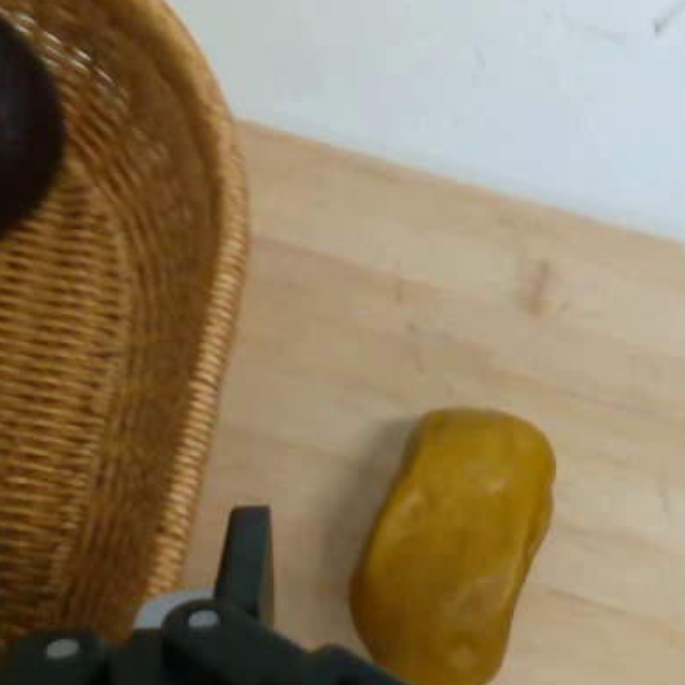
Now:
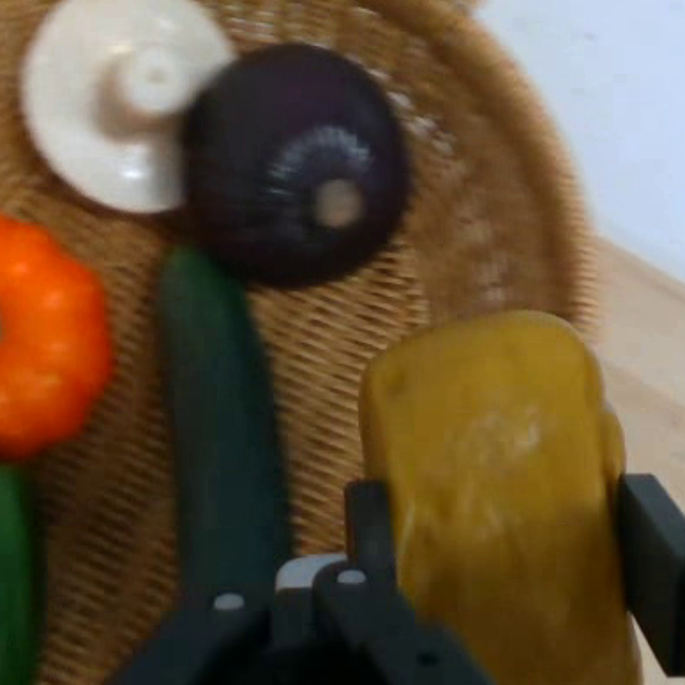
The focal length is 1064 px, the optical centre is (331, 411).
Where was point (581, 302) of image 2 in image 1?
[224, 176]
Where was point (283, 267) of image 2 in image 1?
out of view
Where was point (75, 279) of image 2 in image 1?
out of view
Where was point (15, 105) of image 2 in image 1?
out of view
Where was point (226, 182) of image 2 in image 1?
out of view
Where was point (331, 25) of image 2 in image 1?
out of view
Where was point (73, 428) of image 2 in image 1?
out of view
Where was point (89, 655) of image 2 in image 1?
out of view
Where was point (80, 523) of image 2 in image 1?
out of view
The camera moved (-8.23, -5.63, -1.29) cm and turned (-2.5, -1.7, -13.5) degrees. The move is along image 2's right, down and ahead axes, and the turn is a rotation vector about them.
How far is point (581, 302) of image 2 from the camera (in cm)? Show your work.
Match in image 1: (224, 176)
Lens distortion: small
With the camera's turn undone = (224, 176) rotated by (2.5, 1.7, 13.5) degrees = (318, 113)
Disparity in x = 318 - 581 = -263 px
Pixels from centre = 318 - 331 = -13 px
Depth = (focal length * move right - pixels from centre * move ahead) / disparity = (1064 * (-8.23) - (-13) * (-1.29)) / (-263) = (-8756.72 - 16.77) / (-263) = -8773.49 / (-263) = 33.4 cm
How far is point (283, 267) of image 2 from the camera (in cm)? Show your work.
Match in image 1: out of view, so can't triangulate
Estimated depth ~ 36.3 cm
